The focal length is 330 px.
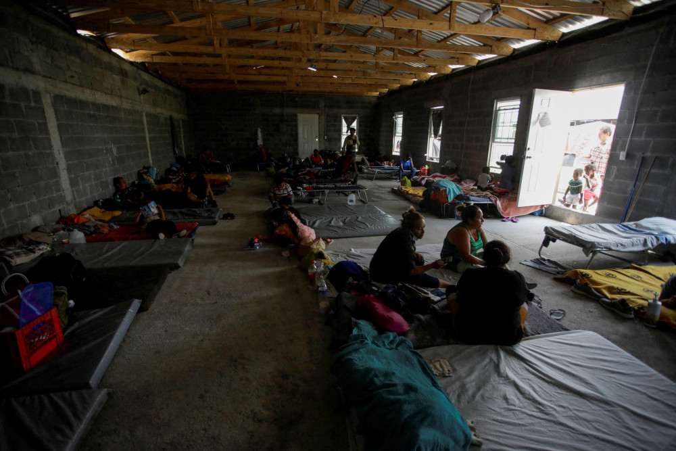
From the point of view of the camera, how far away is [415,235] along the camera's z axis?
3082mm

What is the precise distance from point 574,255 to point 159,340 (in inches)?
206

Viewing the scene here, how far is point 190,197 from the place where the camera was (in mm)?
6793

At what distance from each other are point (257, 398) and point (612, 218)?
20.8 feet

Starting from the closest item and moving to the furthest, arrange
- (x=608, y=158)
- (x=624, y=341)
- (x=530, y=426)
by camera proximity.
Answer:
(x=530, y=426) < (x=624, y=341) < (x=608, y=158)

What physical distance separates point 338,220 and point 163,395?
421 cm

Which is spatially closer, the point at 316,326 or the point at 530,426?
the point at 530,426

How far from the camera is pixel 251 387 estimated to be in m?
2.21

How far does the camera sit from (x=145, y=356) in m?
2.49

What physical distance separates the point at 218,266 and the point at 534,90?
618cm

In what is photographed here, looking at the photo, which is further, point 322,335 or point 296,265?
point 296,265

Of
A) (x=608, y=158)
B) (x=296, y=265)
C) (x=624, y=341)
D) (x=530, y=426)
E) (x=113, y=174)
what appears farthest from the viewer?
(x=113, y=174)

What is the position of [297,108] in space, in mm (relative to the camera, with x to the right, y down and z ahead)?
(-1845, -5365, 14984)

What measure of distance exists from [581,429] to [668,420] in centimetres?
53

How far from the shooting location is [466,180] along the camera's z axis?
8.86 meters

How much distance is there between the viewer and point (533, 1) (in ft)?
15.8

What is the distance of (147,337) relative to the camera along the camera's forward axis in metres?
2.71

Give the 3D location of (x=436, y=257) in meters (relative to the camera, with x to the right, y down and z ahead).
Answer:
(1.30, 0.42, 4.32)

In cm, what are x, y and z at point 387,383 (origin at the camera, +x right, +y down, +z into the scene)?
(26, 83, 171)

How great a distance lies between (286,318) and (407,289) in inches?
46.1

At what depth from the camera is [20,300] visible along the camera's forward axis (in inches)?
84.5

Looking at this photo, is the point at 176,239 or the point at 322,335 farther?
the point at 176,239

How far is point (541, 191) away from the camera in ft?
21.8
